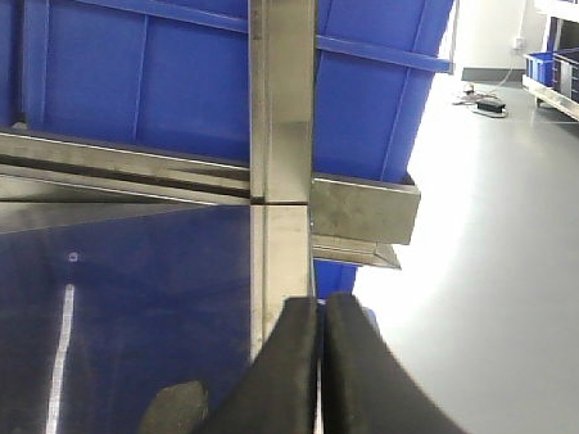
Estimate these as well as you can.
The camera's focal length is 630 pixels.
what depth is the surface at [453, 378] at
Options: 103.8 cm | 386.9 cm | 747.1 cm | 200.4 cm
200.4 cm
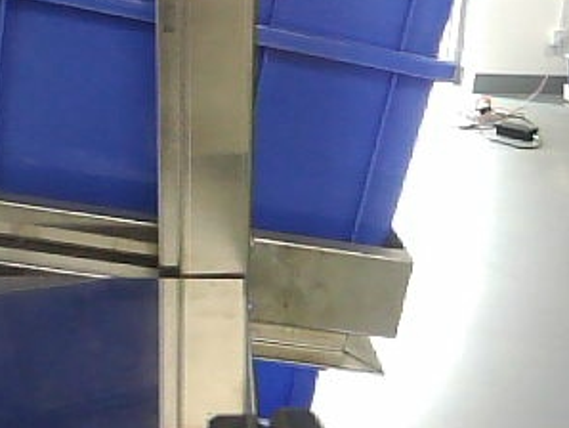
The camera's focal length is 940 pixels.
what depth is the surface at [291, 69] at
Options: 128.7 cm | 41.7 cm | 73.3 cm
73.3 cm
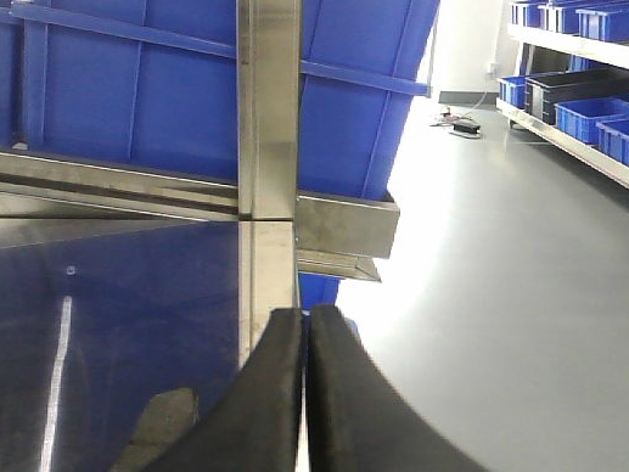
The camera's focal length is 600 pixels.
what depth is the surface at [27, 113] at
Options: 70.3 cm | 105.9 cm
70.3 cm
